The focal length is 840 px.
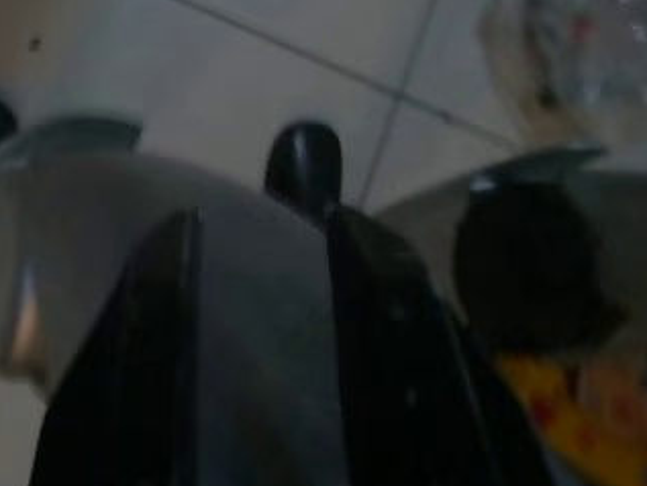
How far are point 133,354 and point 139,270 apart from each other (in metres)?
0.014

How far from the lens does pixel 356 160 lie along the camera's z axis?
2.488ft

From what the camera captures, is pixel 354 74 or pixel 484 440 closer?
pixel 484 440

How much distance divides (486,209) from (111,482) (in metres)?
0.310

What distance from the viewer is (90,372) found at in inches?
3.24

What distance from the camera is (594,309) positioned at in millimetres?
353

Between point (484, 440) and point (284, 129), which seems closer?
point (484, 440)

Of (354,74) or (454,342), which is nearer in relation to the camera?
(454,342)

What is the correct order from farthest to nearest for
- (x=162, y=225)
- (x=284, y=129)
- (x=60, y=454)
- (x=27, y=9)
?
(x=284, y=129), (x=27, y=9), (x=162, y=225), (x=60, y=454)

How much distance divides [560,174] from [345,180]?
0.405 metres

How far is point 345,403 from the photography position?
0.097 m

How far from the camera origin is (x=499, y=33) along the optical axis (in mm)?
798

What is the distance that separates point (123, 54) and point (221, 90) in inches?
3.54

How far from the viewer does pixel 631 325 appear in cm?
34.1

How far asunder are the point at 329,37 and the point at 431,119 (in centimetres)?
13.8

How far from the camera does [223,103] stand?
0.675 meters

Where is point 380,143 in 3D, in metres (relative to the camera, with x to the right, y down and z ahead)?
(0.051, -0.091, 0.769)

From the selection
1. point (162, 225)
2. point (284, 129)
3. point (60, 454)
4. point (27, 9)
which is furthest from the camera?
point (284, 129)

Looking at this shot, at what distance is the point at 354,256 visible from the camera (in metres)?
0.100

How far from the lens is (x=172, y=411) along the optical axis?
0.252 ft

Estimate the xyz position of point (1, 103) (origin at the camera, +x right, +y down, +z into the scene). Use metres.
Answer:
(-0.234, -0.101, 0.575)

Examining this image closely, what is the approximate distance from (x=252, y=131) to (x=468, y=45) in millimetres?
235

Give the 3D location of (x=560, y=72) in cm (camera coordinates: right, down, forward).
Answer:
(22.5, -16.5, 82.0)
